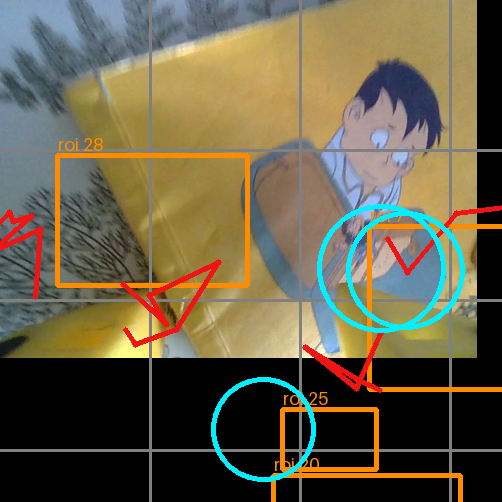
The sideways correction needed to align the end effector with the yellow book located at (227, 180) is 0.7 cm left.
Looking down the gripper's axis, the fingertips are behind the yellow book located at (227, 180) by 1.5 cm.
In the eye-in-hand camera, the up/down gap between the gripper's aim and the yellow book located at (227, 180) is 3.3 cm up.
